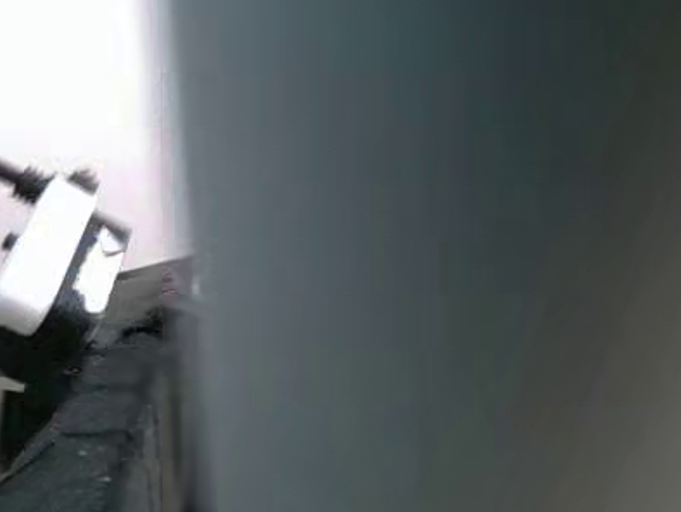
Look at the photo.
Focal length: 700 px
The leg at x=479, y=267: more than 0.02 metres from the lens or not? Write 1 for yes and 0 for no.
1
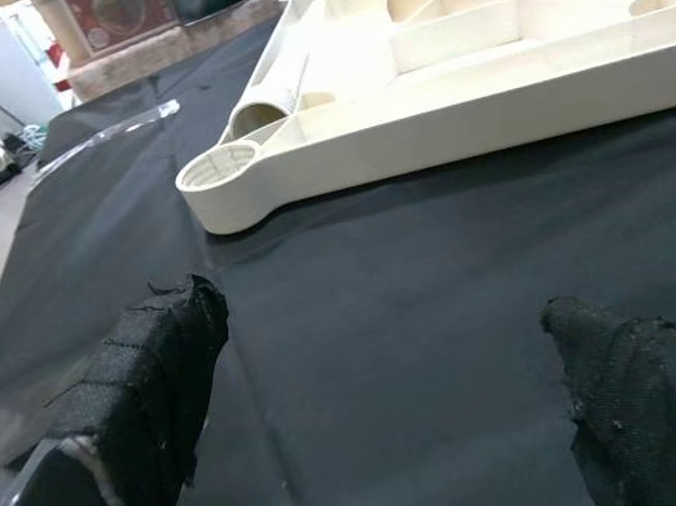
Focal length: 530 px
The loose leg at x=276, y=102: more than 0.63 metres from the lens or not? Write 1 for yes and 0 for no.
0
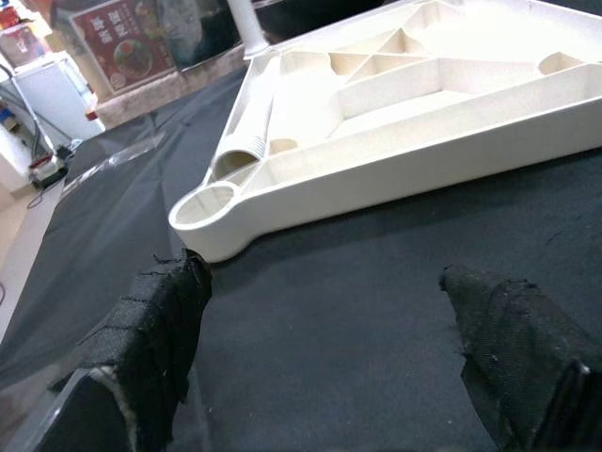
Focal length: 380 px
The spot at pixel x=483, y=236: more than 0.4 metres from the lens or not? Write 1 for yes and 0 for no.
0
